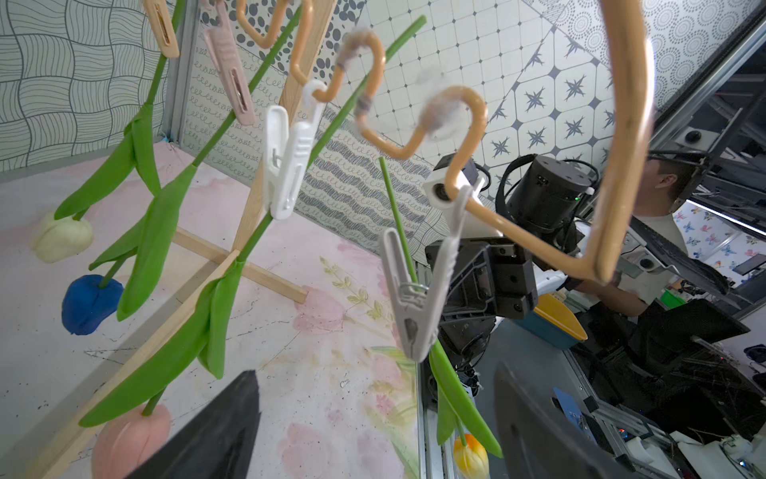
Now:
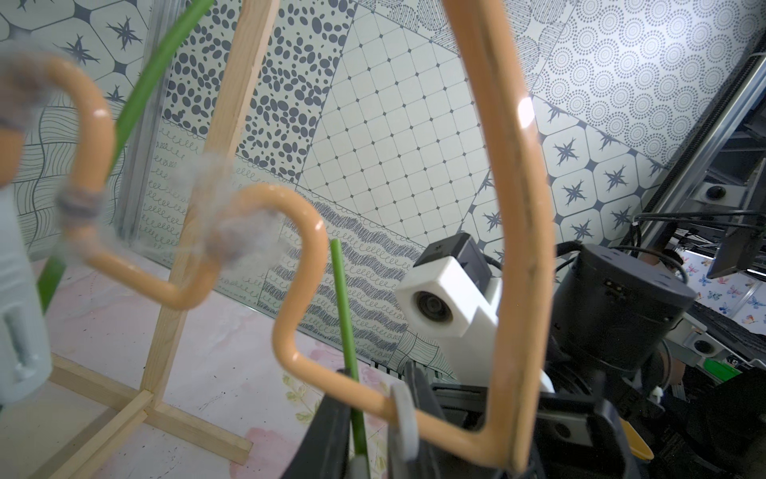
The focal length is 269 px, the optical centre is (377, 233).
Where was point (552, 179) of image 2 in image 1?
[557, 113]
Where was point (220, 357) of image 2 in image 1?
[273, 240]
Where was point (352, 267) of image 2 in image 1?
[372, 180]
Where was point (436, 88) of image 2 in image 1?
[466, 12]
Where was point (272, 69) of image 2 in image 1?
out of view
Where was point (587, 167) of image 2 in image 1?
[590, 104]
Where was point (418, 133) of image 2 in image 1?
[444, 58]
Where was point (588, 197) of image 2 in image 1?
[585, 133]
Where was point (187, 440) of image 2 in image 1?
[264, 285]
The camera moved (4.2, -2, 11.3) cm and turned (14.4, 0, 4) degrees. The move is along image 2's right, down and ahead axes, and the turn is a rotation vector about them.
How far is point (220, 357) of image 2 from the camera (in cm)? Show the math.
Match in image 1: (273, 240)
Lens distortion: small
With the camera's turn undone = (273, 240) rotated by (-14.4, 0, -4) degrees = (272, 317)
Disparity in x = 272 - 220 = 52 px
Pixels from centre = 272 - 377 = -105 px
Depth = (focal length · move right - pixels from centre · move ahead) / disparity = (269 · 4.2 - (-105) · 11.3) / 52 = (1129.8 - (-1186.5)) / 52 = 2316.3 / 52 = 44.5 cm
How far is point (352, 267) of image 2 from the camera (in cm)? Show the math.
Match in image 1: (372, 180)
Lens distortion: small
With the camera's turn undone = (372, 180) rotated by (-14.4, 0, -4) degrees = (371, 249)
Disparity in x = 371 - 352 = 19 px
Pixels from centre = 371 - 377 = -6 px
Depth = (focal length · move right - pixels from centre · move ahead) / disparity = (269 · 4.2 - (-6) · 11.3) / 19 = (1129.8 - (-67.8)) / 19 = 1197.6 / 19 = 63.0 cm
